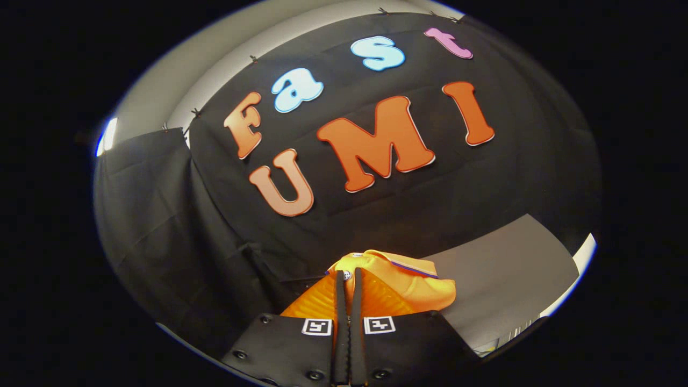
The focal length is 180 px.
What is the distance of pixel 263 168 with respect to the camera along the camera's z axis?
0.764 m

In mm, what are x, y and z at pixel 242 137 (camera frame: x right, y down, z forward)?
(-559, -378, 740)

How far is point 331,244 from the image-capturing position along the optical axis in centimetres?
89.0

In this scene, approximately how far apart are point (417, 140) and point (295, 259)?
0.991 m

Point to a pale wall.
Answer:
(161, 91)

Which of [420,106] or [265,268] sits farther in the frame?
[265,268]

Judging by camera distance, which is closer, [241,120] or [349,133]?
[349,133]

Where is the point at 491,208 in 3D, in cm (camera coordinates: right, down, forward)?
(67.6, 4.5, 64.0)

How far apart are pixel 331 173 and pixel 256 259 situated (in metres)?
0.733

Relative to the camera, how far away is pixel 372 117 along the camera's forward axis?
1.909 ft

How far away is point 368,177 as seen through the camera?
68.9cm

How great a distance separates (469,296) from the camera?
0.716 feet

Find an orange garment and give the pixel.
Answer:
(414, 287)

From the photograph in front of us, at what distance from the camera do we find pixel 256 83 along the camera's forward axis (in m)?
0.619

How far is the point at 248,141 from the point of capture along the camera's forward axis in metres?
0.739

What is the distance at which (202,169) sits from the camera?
81.6cm

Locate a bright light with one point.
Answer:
(107, 135)

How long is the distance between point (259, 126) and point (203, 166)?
537 mm

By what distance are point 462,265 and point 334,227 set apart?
24.45 inches

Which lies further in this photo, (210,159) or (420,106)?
(210,159)
